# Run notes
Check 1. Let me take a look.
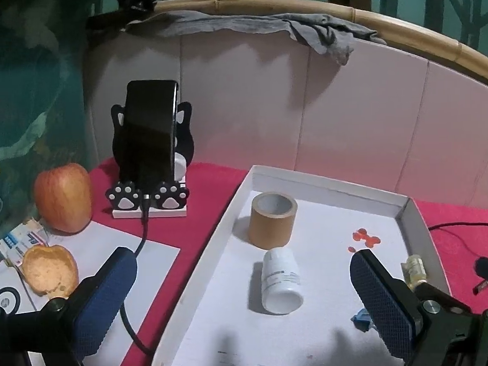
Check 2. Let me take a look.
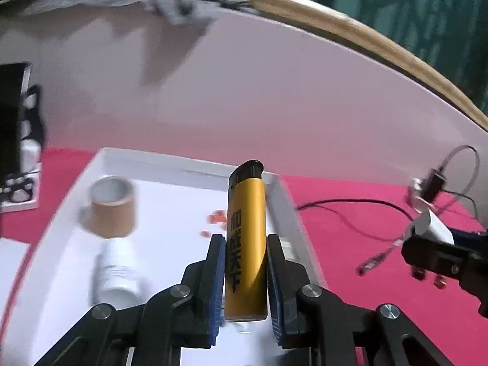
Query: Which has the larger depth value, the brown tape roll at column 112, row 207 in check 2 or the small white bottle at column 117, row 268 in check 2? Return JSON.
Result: {"estimate": "brown tape roll"}
